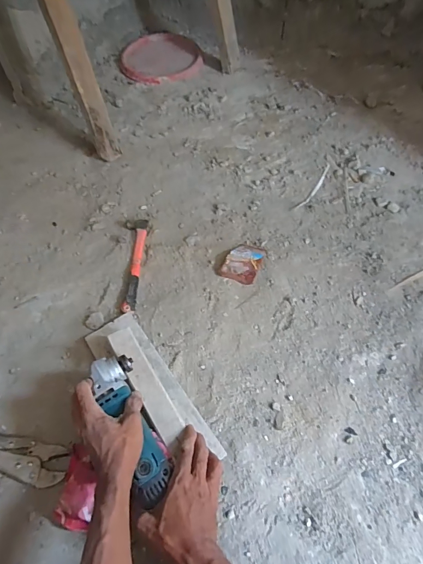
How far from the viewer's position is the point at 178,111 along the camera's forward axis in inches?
44.63

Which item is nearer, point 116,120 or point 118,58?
point 116,120

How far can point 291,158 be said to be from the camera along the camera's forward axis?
3.228ft

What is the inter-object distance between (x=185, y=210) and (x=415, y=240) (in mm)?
526

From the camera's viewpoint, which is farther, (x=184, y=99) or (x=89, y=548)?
(x=184, y=99)

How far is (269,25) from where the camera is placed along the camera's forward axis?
4.217 ft

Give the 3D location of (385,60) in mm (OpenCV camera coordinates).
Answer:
(582, -740, 1216)

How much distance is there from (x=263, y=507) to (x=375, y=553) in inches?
6.17

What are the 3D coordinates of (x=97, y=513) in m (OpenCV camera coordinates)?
(-0.129, 0.262, 0.398)

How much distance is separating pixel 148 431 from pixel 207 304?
10.91 inches

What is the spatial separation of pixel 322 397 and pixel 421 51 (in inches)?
46.19

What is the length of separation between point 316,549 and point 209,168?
84.2cm

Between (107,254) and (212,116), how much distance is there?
0.60 m

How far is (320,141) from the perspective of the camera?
101.4 centimetres

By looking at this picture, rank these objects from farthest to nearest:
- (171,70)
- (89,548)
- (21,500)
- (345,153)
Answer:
(171,70) → (345,153) → (21,500) → (89,548)

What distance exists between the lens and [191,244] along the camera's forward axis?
81.3cm

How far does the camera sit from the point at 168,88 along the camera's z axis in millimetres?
1216

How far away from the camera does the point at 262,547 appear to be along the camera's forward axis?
0.49 m

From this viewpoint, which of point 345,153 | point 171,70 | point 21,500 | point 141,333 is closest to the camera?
point 21,500

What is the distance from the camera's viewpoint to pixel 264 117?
1.10 m

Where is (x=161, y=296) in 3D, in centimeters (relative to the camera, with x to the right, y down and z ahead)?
(-10.4, 2.9, 73.2)

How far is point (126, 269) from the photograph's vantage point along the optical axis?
2.534 ft

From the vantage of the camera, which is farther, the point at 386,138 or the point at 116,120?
the point at 116,120
